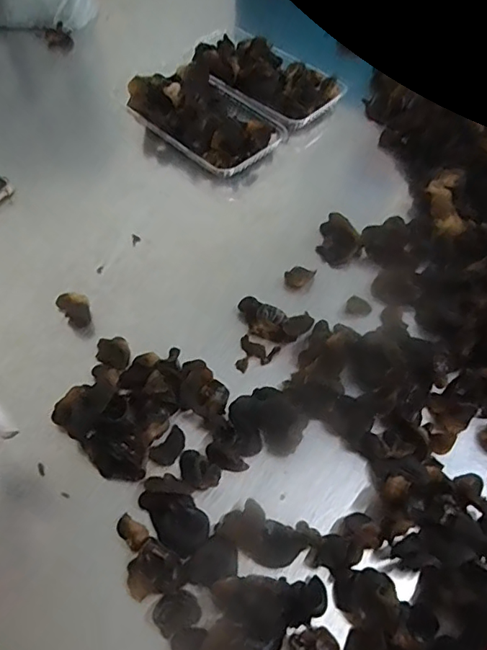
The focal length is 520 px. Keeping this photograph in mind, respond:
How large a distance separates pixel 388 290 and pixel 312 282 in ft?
0.266

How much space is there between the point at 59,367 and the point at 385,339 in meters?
0.303

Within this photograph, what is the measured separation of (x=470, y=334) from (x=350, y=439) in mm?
163

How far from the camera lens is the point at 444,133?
646 mm

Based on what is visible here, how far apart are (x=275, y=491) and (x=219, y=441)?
0.063 metres

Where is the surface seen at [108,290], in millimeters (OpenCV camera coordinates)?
(-141, -36, 541)

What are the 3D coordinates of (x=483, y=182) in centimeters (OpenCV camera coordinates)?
(28.5, -16.9, 61.9)

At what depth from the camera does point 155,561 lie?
386 millimetres

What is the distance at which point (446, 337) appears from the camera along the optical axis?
1.670ft

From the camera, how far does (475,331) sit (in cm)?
50.6

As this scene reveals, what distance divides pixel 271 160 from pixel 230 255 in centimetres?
20.4

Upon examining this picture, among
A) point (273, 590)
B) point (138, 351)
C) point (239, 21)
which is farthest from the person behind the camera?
point (239, 21)

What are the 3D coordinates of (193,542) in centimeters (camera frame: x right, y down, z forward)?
(-3.8, 16.4, 39.2)

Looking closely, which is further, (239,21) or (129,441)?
(239,21)

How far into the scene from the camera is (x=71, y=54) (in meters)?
0.840

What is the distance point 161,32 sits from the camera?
83.9cm

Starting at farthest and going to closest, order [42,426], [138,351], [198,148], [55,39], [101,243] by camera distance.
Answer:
[55,39] > [198,148] > [101,243] > [138,351] > [42,426]

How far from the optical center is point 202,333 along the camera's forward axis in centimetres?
51.7

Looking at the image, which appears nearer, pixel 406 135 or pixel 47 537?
pixel 47 537

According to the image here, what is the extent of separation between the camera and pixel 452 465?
1.498 feet

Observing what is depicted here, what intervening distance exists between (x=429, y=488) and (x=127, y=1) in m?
0.868

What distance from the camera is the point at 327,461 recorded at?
45.2 centimetres

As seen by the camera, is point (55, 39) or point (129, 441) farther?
point (55, 39)
